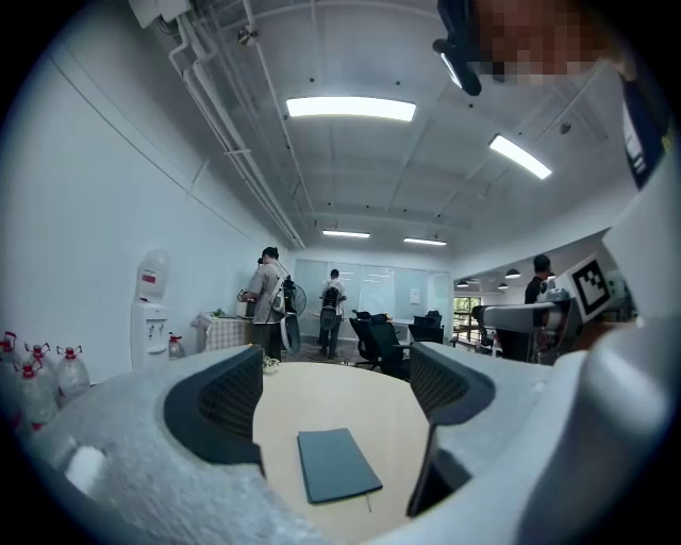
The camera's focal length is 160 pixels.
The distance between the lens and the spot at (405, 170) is 2.78 meters.
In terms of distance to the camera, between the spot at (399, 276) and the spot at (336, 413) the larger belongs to the spot at (399, 276).
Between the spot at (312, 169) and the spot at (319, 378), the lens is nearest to the spot at (319, 378).
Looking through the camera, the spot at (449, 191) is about 3.07 meters away.
